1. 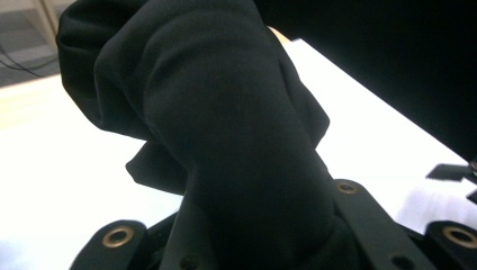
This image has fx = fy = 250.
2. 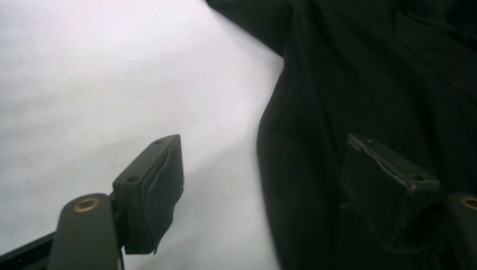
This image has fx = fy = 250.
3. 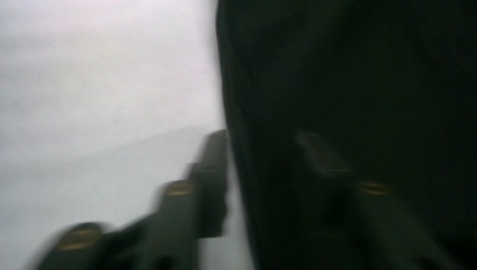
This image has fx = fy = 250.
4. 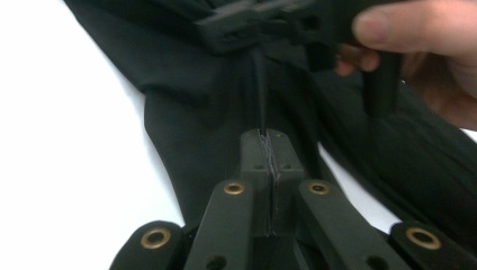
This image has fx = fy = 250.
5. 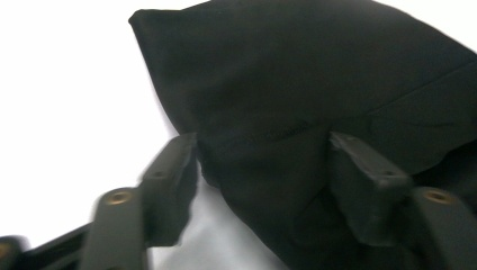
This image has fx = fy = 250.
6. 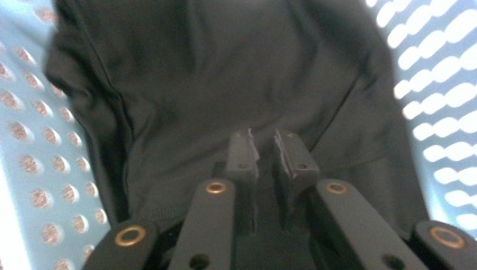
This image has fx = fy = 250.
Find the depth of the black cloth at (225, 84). ~15.9 cm.
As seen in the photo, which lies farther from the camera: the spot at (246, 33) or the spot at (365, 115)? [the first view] The spot at (365, 115).
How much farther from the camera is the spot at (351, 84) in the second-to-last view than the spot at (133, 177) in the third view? 7.3 cm.
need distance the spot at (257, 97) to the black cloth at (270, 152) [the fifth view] ~4.8 cm.
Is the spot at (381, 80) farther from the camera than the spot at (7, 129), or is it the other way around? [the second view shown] The spot at (381, 80).
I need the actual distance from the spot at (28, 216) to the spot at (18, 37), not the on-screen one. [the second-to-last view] ~12.2 cm.
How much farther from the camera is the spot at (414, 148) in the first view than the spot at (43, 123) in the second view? 31.3 cm.
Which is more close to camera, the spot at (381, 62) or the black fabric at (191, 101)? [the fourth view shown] The spot at (381, 62).
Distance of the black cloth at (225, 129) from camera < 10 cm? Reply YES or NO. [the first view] YES.
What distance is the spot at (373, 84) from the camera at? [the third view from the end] ~17.2 cm.
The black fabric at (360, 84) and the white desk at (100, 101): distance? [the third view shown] ~13.8 cm.
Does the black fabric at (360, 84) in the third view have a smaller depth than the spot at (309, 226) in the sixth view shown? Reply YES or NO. NO.
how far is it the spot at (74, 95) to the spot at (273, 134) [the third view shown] ~9.1 cm.
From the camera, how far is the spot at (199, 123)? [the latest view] ~15.5 cm.
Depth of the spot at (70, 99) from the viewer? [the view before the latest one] ~14.2 cm.
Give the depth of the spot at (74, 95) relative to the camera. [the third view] ~10.9 cm.
